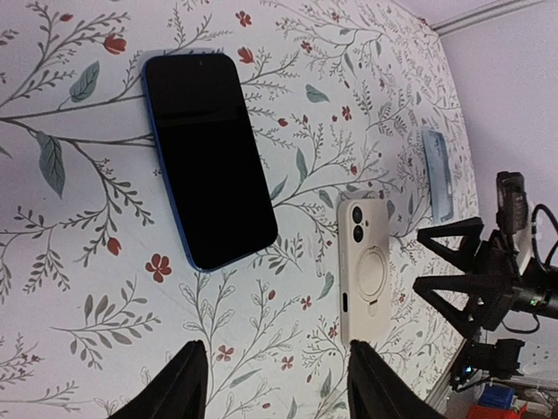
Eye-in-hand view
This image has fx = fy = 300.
Input: What depth does the camera see pixel (120, 199) at? Measure in cm. Leave out the unit.
Output: 16.0
Input: Is the camera more than 31 cm away from pixel (195, 48)? (Y/N)
Output: N.
Input: Identify the one closer to the camera: pixel (64, 388) or pixel (311, 151).
Output: pixel (64, 388)
Input: What depth would a depth sensor at the camera report for pixel (254, 124)? Measure in cm. Leave out the unit.
Output: 22.3
